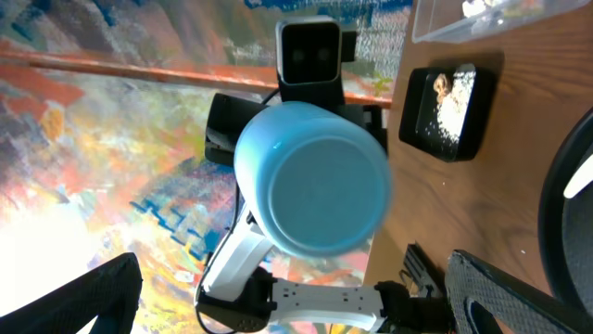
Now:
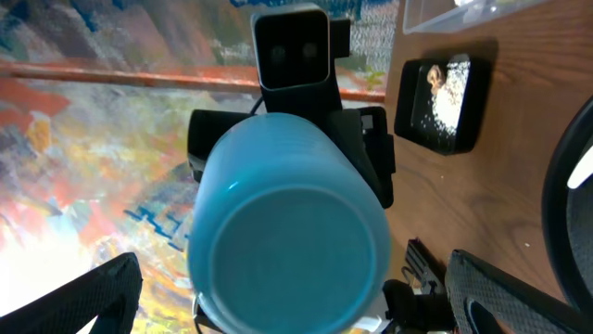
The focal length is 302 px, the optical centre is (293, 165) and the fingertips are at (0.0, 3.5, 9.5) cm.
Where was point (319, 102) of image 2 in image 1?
[327, 97]
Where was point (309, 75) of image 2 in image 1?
[321, 75]
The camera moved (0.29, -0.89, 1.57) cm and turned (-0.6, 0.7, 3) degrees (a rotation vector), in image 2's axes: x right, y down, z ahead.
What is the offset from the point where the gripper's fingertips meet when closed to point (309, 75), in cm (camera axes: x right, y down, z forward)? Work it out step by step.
Same point in image 1: (321, 75)
Lens distortion: small
Without the rotation = (321, 75) rotated by (0.6, -0.7, -3) degrees = (313, 70)
Disparity in y = 70 - 75 = -5 px, too small to triangulate
Estimated depth: about 18.6 cm
Right of the camera = (x - centre x) * depth / focal length = (309 - 293) * 18.6 / 302 = 1.0 cm
Down from the camera = (y - centre y) * depth / focal length = (75 - 165) * 18.6 / 302 = -5.5 cm
From the fingertips = (right, down, depth) - fingertips = (1.0, -5.5, 18.6) - (0.0, 3.5, 9.5) = (1.0, -9.0, 9.1) cm
Would closing now pinch that exact spot? no
